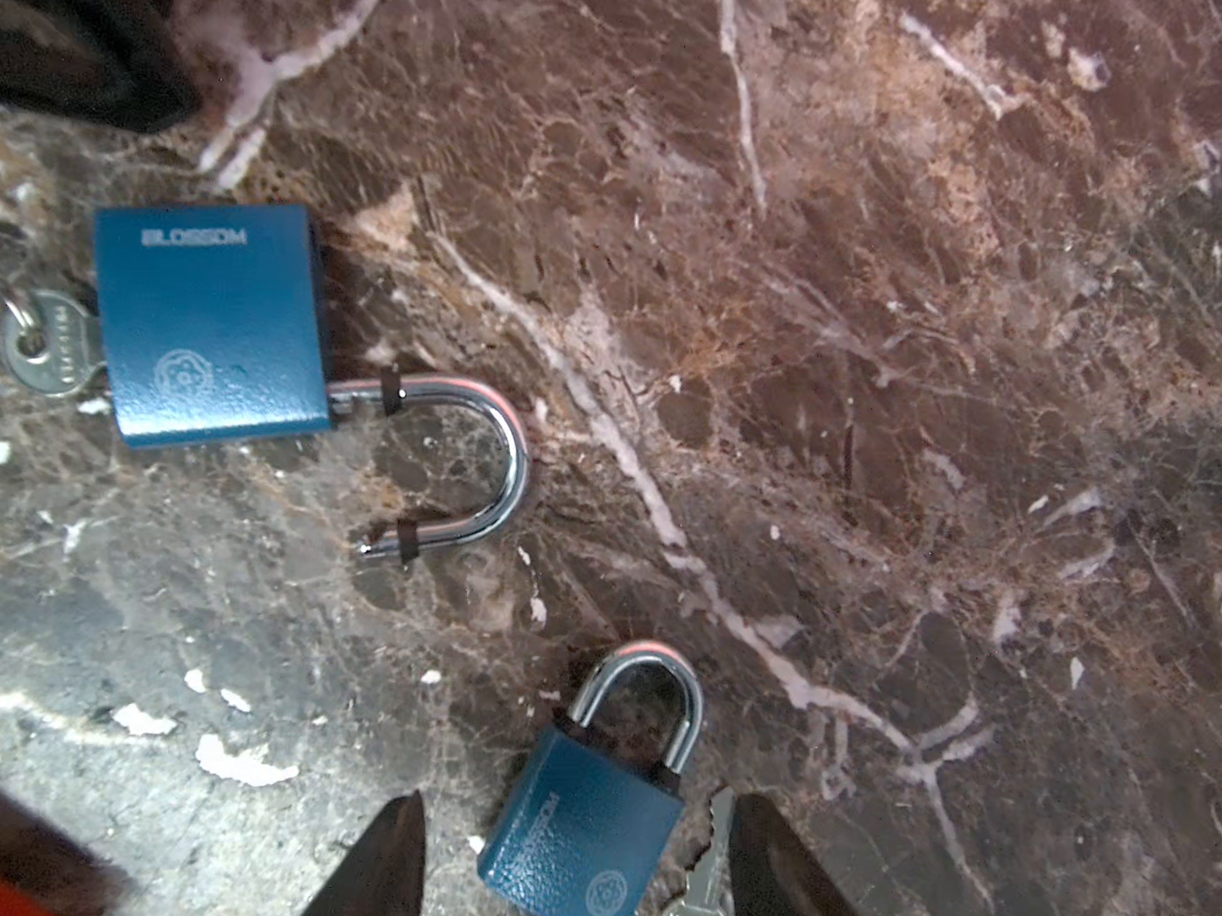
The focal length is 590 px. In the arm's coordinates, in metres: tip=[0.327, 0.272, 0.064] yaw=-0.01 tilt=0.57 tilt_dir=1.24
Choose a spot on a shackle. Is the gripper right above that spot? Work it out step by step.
Shackle: at (646, 651)
Going straight down, the gripper lands at: (524, 723)
Gap right in the picture ~ 0.028 m
Gap up in the picture ~ 0.017 m
Picture right, in the arm's axes = (cos(yaw), sin(yaw)) = (cos(-0.01), sin(-0.01)) = (1.000, -0.010)
Picture up, in the arm's axes = (-sin(yaw), cos(yaw)) = (0.010, 1.000)
Move = gap right * picture right + gap up * picture up = 0.028 * (1.000, -0.010) + 0.017 * (0.010, 1.000) = (0.028, 0.017) m
Target = tip + move = (0.327, 0.272) + (0.028, 0.017) = (0.355, 0.289) m
Distance to move = sqrt(0.028**2 + 0.017**2) = 0.033 m
Lined up (within 0.02 m)? 0.033 >= 0.02, so no
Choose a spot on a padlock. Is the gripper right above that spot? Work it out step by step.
Padlock: at (576, 845)
Going straight down, the gripper lands at: (524, 723)
Gap right in the picture ~ 0.009 m
Gap up in the picture ~ -0.021 m
Picture right, in the arm's axes = (cos(yaw), sin(yaw)) = (cos(-0.01), sin(-0.01)) = (1.000, -0.010)
Picture up, in the arm's axes = (-sin(yaw), cos(yaw)) = (0.010, 1.000)
Move = gap right * picture right + gap up * picture up = 0.009 * (1.000, -0.010) + (-0.021) * (0.010, 1.000) = (0.009, -0.021) m
Target = tip + move = (0.327, 0.272) + (0.009, -0.021) = (0.336, 0.251) m
Distance to move = sqrt(0.009**2 + (-0.021)**2) = 0.023 m
Lined up (within 0.02 m)? 0.023 >= 0.02, so no
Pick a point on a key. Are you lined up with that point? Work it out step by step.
Key: at (51, 348)
Going straight down, the gripper lands at: (524, 723)
Gap right in the picture ~ -0.101 m
Gap up in the picture ~ 0.080 m
Picture right, in the arm's axes = (cos(yaw), sin(yaw)) = (cos(-0.01), sin(-0.01)) = (1.000, -0.010)
Picture up, in the arm's axes = (-sin(yaw), cos(yaw)) = (0.010, 1.000)
Move = gap right * picture right + gap up * picture up = -0.101 * (1.000, -0.010) + 0.080 * (0.010, 1.000) = (-0.100, 0.081) m
Target = tip + move = (0.327, 0.272) + (-0.100, 0.081) = (0.227, 0.353) m
Distance to move = sqrt((-0.100)**2 + 0.081**2) = 0.129 m
Lined up (within 0.02 m)? 0.129 >= 0.02, so no
